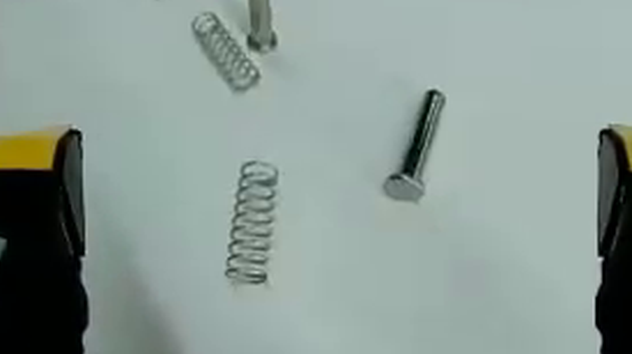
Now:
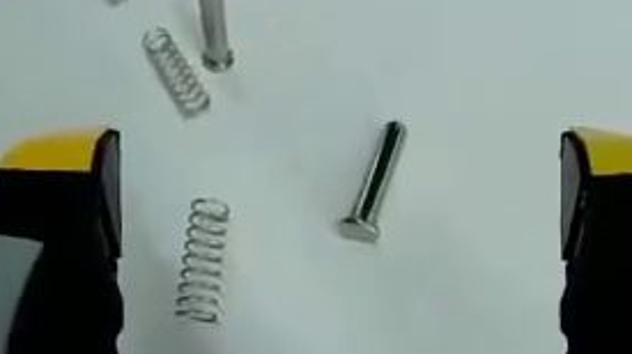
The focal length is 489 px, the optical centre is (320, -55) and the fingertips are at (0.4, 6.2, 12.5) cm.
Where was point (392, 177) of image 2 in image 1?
[434, 140]
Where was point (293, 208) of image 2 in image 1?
[339, 170]
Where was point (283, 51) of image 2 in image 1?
[323, 35]
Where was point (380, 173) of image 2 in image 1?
[422, 136]
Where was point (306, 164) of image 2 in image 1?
[350, 133]
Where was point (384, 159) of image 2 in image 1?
[425, 124]
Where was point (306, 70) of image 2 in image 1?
[347, 49]
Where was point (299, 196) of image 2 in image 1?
[346, 159]
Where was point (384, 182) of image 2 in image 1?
[427, 145]
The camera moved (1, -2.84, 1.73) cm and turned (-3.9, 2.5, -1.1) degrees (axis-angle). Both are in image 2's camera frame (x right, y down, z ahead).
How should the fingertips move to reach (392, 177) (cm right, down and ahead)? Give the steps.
In image 1: (434, 140)
Lens distortion: too large to triangulate
Estimated depth ≈ 21.3 cm
Right of the camera ≈ 3.5 cm
Down from the camera ≈ 11.0 cm
Offset = (right, down, depth) - fingertips = (3.5, 11.0, 21.3) - (0.4, 6.2, 12.5) = (3.1, 4.8, 8.8) cm
Between the fingers? no
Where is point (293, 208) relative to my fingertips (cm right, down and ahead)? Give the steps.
In image 1: (339, 170)
Lens distortion: too large to triangulate
Estimated depth ≈ 19.5 cm
Right of the camera ≈ -1.2 cm
Down from the camera ≈ 11.7 cm
Offset = (right, down, depth) - fingertips = (-1.2, 11.7, 19.5) - (0.4, 6.2, 12.5) = (-1.6, 5.5, 7.0) cm
Between the fingers? no
